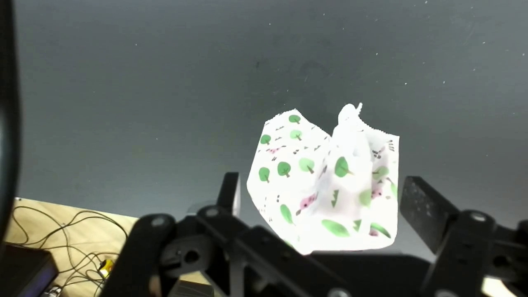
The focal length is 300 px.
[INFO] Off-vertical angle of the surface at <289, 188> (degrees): 17
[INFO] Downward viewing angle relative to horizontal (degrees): 57
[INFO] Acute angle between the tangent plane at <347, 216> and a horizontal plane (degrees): 46
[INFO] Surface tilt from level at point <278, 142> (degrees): 89
